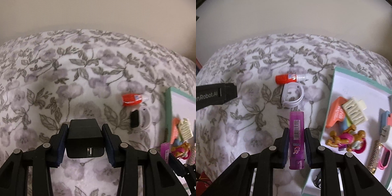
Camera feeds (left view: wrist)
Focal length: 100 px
<question>What width must the gripper clear to close on the black USB charger @ column 85, row 136? Report lengths in cm. Answer in JSON.</question>
<answer>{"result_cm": 3.7}</answer>
<question>At what distance from the camera does the floral bedspread @ column 51, row 89 appear? Report lengths in cm. Answer in JSON.</question>
<answer>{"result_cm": 25.4}</answer>
<question>Find the depth of the black USB charger @ column 85, row 136. Report lengths in cm. Answer in JSON.</question>
<answer>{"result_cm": 9.6}</answer>
<question>Distance between the black USB charger @ column 85, row 136 and the floral bedspread @ column 51, row 89 please
Report lengths in cm. Answer in JSON.</question>
<answer>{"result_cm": 19.2}</answer>
